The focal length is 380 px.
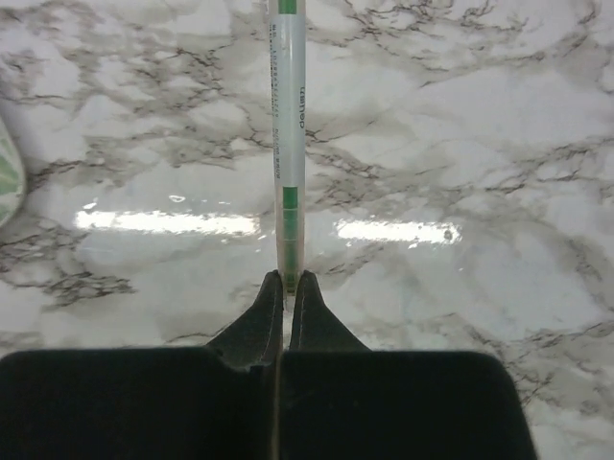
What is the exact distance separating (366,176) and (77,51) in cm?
24.2

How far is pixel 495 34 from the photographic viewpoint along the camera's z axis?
0.29 meters

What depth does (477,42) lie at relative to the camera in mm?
288

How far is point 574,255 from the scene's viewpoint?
0.950 feet

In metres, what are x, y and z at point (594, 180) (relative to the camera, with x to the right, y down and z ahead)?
(0.221, -0.040, 0.289)

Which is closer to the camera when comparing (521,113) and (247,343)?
(247,343)

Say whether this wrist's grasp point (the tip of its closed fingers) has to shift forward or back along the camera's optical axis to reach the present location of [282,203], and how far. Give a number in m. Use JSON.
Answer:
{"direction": "back", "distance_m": 0.027}

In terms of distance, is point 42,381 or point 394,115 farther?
point 394,115

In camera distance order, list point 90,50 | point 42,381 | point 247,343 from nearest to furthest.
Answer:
point 42,381 → point 247,343 → point 90,50

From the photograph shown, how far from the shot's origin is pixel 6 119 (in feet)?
0.93

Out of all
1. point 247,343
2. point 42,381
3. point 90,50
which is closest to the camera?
point 42,381

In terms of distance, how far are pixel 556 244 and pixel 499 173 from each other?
71 mm

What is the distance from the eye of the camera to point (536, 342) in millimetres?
290

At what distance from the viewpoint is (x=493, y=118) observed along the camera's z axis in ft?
0.95

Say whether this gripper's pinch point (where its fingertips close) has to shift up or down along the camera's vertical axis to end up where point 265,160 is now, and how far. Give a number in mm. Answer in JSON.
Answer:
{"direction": "up", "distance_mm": 74}

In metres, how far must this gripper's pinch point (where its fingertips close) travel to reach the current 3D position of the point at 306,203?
0.14

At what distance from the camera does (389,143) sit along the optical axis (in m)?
0.29

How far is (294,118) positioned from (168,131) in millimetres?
209

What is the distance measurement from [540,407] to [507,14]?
30.7 centimetres

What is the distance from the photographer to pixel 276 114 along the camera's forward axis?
0.11 m

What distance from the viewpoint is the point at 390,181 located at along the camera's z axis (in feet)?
0.95

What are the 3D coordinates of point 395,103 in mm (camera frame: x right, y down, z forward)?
(66, -99, 288)

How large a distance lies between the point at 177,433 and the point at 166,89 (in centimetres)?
30.1

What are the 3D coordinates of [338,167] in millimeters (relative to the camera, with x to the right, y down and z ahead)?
(22, -49, 288)

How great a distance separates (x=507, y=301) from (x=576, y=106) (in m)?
0.16

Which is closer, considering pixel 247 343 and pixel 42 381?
pixel 42 381

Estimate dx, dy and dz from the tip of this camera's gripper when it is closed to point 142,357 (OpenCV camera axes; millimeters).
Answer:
(-9, -8, -115)
